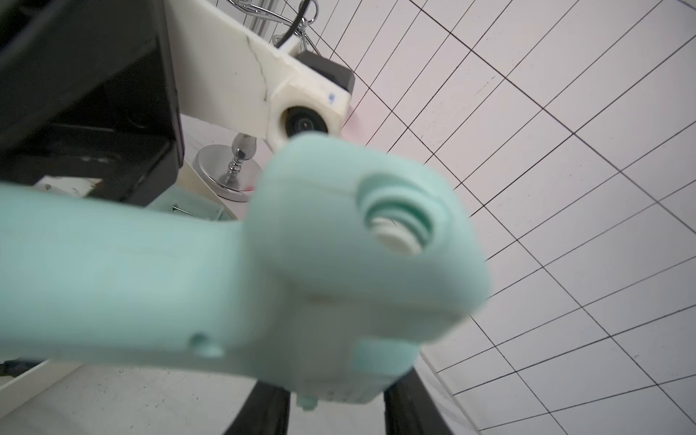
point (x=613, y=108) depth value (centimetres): 34.6
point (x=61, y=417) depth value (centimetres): 21.7
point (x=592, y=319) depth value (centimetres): 38.8
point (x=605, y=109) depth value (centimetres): 35.1
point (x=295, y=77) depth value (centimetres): 9.8
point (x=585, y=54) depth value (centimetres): 35.5
